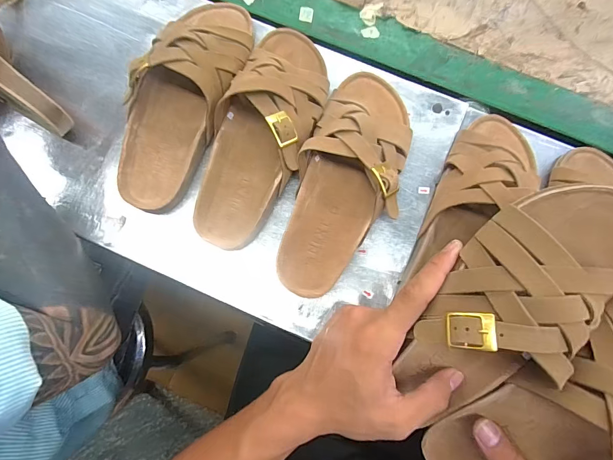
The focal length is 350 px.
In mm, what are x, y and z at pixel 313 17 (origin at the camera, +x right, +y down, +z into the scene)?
(8, -248, 408)

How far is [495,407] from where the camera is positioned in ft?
0.91

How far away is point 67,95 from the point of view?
381 mm

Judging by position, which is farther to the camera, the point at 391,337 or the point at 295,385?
the point at 295,385

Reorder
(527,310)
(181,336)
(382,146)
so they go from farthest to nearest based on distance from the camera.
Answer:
(181,336), (382,146), (527,310)

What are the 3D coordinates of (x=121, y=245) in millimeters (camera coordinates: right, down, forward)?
(-188, 16, 355)

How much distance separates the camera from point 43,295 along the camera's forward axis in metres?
0.30

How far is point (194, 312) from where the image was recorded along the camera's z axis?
1.05m

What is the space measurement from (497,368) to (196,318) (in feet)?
3.08

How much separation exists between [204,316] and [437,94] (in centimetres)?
91.9

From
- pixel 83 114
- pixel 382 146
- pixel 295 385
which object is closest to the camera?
pixel 295 385

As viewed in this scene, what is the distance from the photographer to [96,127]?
1.236 ft

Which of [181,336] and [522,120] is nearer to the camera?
[522,120]

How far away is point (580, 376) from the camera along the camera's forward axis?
0.741 ft

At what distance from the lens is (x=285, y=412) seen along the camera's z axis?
0.28m

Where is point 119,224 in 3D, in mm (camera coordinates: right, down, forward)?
(-193, -6, 359)

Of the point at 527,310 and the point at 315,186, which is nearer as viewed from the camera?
the point at 527,310

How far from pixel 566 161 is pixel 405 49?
0.21 m

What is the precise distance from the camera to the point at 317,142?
1.071 ft

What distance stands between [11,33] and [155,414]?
99.8 cm

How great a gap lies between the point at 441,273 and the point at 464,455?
0.17 m

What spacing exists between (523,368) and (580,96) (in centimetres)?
32.3

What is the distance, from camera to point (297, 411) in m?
0.28
